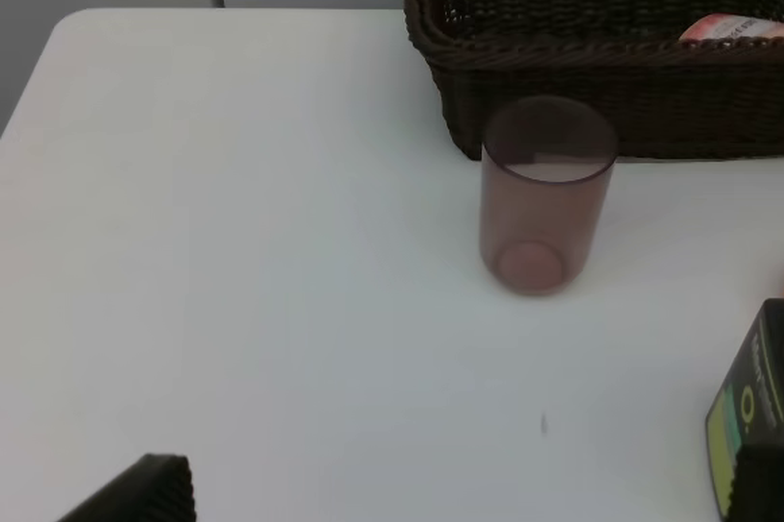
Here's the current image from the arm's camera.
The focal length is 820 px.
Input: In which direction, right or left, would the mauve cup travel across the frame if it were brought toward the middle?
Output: left
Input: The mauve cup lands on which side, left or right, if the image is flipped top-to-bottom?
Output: right
